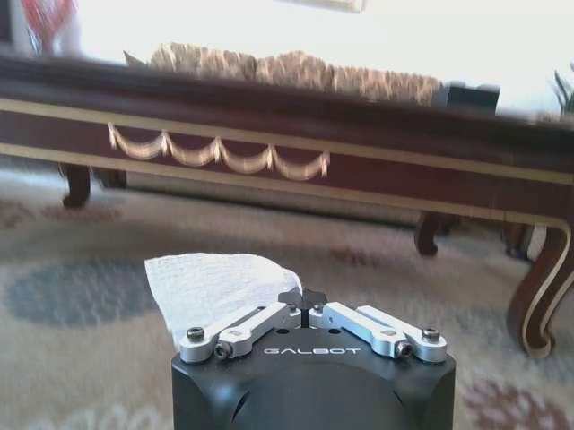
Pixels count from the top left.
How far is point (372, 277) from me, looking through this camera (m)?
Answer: 1.15
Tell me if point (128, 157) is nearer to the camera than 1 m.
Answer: Yep.
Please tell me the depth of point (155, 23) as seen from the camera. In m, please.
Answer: 2.58
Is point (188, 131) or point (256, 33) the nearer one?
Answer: point (188, 131)
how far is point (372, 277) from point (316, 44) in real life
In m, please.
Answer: 2.04
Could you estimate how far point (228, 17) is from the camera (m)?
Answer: 2.55
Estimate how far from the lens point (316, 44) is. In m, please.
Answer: 2.56
